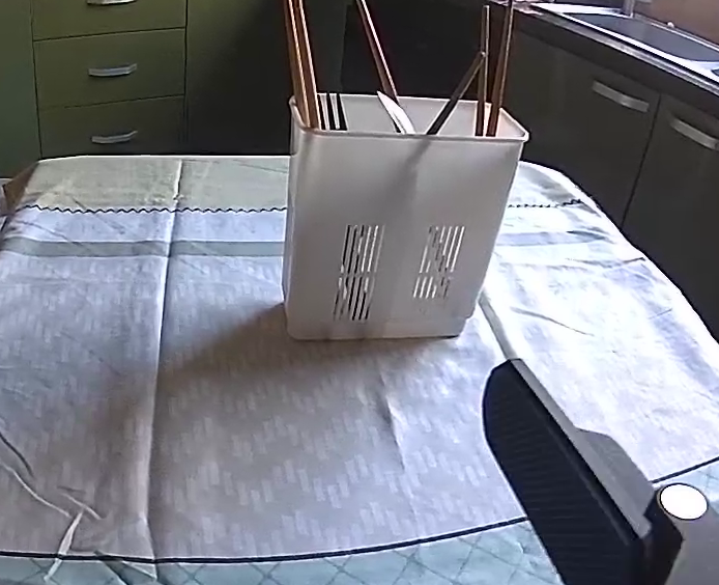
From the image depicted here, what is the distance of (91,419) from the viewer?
1.158 feet

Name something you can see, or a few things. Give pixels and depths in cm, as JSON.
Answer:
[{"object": "tabletop", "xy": [226, 446], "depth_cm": 35.7}, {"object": "white utensil holder", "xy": [404, 228], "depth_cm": 39.6}]

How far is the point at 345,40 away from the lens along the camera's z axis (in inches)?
69.22

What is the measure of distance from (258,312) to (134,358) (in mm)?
100

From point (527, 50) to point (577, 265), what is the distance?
2.651 feet

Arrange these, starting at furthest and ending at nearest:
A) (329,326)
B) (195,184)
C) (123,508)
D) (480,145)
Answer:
1. (195,184)
2. (329,326)
3. (480,145)
4. (123,508)

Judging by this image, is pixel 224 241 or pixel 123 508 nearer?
pixel 123 508

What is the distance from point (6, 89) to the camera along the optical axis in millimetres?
1553

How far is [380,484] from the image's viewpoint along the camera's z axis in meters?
0.35

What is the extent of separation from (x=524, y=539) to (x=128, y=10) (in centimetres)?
175.9

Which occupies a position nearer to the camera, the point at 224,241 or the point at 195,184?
the point at 224,241

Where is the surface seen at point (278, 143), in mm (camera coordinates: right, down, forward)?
(-282, -522, 2191)

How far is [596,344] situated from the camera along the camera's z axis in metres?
0.48

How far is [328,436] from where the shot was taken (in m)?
0.38

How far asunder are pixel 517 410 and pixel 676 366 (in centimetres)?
43.0

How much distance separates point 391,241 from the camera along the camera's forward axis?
40.1cm

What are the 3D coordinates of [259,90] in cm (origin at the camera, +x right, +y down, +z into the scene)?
(-32.1, -66.4, 201.4)

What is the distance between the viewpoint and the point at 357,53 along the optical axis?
1.72m
